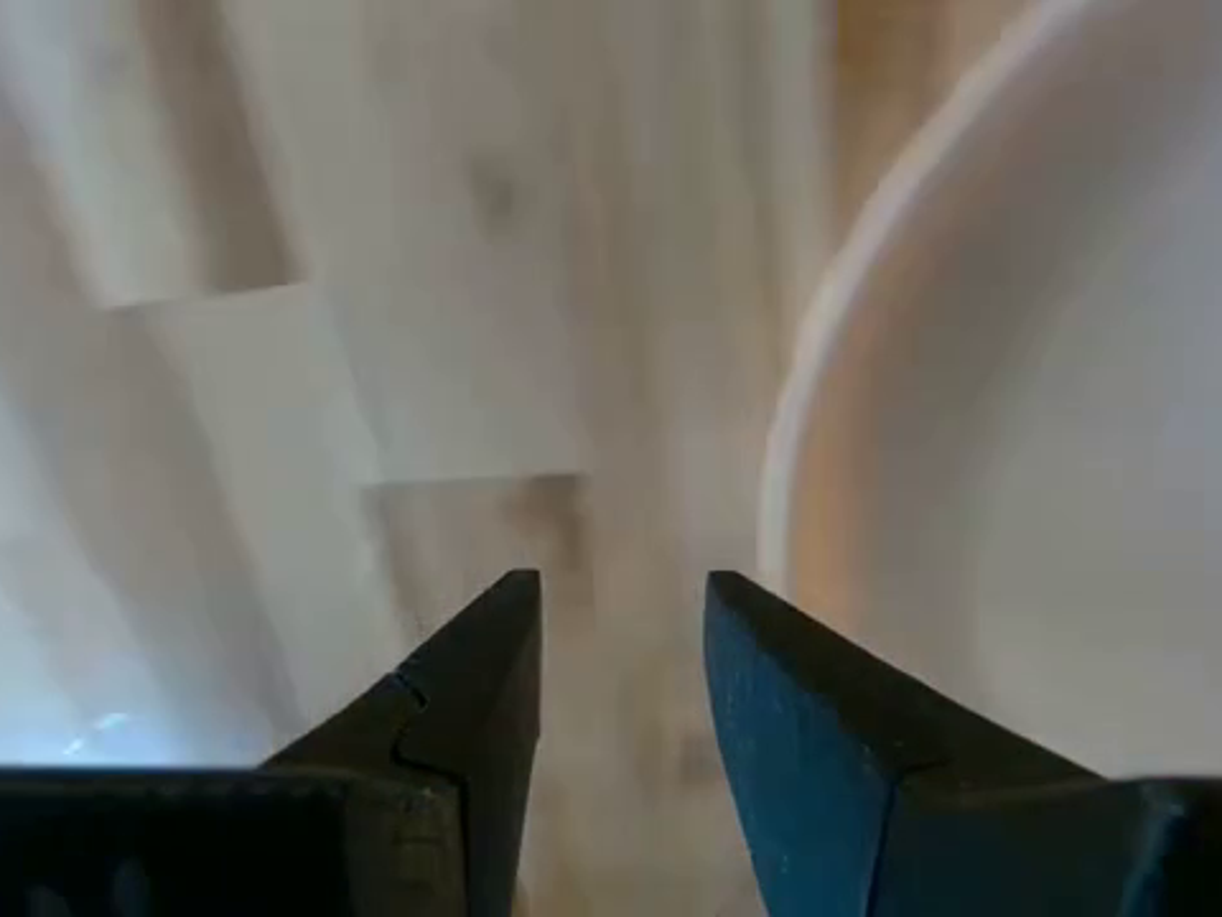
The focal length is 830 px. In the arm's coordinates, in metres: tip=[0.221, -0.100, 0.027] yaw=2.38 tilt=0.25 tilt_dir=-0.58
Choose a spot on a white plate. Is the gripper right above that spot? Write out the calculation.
White plate: at (1065, 487)
Where the gripper would land: (673, 485)
Error right in the picture: about 0.062 m
Error up in the picture: about 0.006 m
Picture right, in the arm's axes = (cos(yaw), sin(yaw)) = (cos(2.38), sin(2.38)) = (-0.724, 0.690)
Picture up, in the arm's axes = (-sin(yaw), cos(yaw)) = (-0.690, -0.724)
Move = error right * picture right + error up * picture up = 0.062 * (-0.724, 0.690) + 0.006 * (-0.690, -0.724) = (-0.049, 0.038) m
Goal = tip + move = (0.221, -0.100) + (-0.049, 0.038) = (0.172, -0.062) m
Distance to move = sqrt((-0.049)^2 + 0.038^2) = 0.062 m
Lined up (within 0.02 m)? 0.062 >= 0.02, so no
